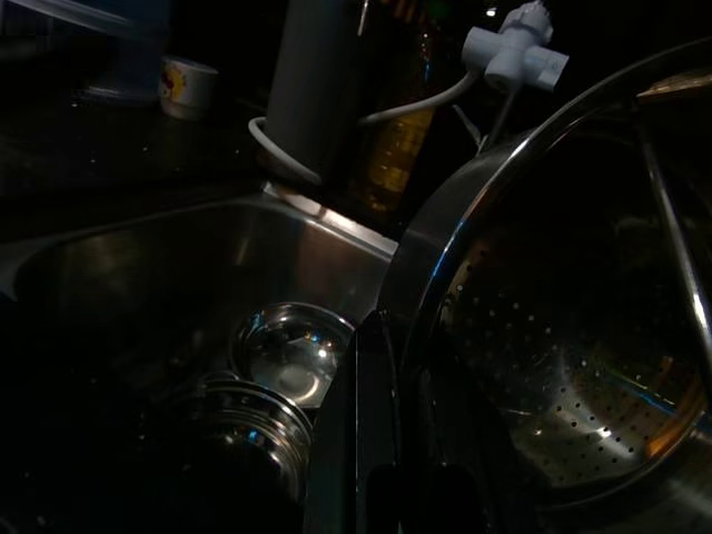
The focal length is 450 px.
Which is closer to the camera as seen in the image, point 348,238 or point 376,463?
point 376,463

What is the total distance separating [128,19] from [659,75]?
26.83 inches

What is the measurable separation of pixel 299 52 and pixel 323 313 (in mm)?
316

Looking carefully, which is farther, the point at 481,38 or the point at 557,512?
the point at 481,38

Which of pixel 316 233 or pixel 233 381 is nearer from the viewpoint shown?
pixel 233 381

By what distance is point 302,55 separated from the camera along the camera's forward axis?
0.533 metres

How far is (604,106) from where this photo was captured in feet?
0.259

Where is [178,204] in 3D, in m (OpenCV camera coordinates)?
(-0.193, -0.062, 0.488)

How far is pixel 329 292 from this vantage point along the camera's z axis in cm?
59.2

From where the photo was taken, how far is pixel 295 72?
544 millimetres

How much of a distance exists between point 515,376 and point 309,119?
0.470 metres

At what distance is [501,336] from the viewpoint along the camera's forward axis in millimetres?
159

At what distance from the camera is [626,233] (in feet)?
0.482

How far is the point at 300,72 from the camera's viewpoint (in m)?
0.541

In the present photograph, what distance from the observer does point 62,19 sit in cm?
54.8

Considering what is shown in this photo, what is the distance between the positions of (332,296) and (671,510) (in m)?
0.462

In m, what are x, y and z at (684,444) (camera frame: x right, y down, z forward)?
(0.113, 0.063, 0.156)

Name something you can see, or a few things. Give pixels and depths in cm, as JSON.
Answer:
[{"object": "perforated colander", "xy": [580, 366], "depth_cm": 16.3}]
